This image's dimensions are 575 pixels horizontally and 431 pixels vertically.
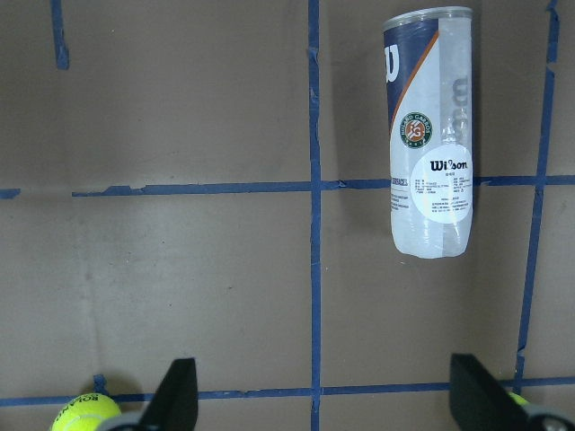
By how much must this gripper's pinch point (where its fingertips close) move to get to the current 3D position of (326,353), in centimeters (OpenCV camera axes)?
(2.7, 9.9, 30.9)

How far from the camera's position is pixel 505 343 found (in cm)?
47.4

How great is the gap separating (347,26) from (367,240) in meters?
0.215

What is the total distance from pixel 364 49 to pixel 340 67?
0.028 m

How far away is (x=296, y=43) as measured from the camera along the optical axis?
15.77 inches

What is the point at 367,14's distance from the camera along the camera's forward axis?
399mm

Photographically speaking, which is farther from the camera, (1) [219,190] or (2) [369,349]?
(2) [369,349]

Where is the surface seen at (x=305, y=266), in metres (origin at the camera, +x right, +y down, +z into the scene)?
(0.013, 0.058, 0.447)

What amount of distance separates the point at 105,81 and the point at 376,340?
1.289ft

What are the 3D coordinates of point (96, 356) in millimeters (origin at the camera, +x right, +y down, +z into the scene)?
(-218, 159, 460)

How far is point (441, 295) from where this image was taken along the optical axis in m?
0.459

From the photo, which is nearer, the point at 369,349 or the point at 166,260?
the point at 166,260

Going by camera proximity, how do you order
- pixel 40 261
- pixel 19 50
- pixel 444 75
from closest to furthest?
pixel 444 75 < pixel 19 50 < pixel 40 261

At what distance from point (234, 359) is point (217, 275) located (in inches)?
3.99

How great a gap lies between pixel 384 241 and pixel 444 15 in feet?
0.724

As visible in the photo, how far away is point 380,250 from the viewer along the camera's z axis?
446mm

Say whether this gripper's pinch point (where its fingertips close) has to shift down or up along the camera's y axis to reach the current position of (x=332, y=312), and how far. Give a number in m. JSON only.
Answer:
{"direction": "down", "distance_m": 0.051}

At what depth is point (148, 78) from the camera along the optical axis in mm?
402

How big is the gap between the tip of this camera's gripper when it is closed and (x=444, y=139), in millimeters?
258

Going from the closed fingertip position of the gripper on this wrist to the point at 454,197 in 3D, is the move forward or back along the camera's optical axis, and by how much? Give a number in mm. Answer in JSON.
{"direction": "forward", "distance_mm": 204}

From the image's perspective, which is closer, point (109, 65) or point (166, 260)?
point (109, 65)

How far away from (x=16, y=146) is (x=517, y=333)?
57.1 cm

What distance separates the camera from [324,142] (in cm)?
42.1

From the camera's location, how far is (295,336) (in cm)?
46.3

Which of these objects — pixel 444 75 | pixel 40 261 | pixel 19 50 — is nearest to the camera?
pixel 444 75

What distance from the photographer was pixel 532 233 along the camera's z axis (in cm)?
44.8

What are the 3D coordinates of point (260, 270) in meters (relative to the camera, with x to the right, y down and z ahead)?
(-0.035, 0.062, 0.446)
